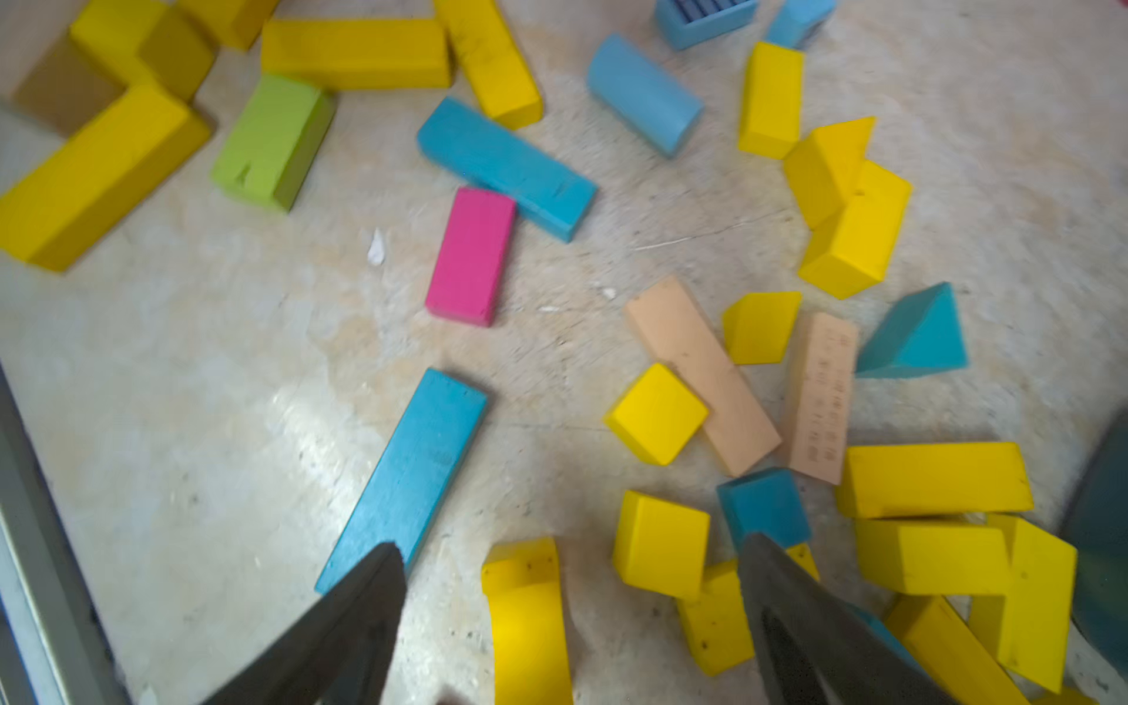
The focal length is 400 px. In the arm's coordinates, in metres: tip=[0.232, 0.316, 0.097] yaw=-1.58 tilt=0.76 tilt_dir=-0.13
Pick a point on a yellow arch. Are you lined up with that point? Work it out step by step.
Yellow arch: pixel (527, 611)
Going straight down, the gripper lands at: (547, 527)
Error right in the picture ~ -0.009 m
Error up in the picture ~ -0.025 m
Picture right, in the arm's axes = (cos(yaw), sin(yaw)) = (cos(-1.58), sin(-1.58)) = (-0.009, -1.000)
Picture up, in the arm's axes = (-sin(yaw), cos(yaw)) = (1.000, -0.009)
Move = error right * picture right + error up * picture up = -0.009 * (-0.009, -1.000) + (-0.025) * (1.000, -0.009) = (-0.025, 0.009) m
Target = tip + move = (0.232, 0.316) + (-0.025, 0.009) = (0.207, 0.325) m
Length of the move = sqrt((-0.025)**2 + 0.009**2) = 0.027 m
Lined up (within 0.02 m)? 0.027 >= 0.02, so no
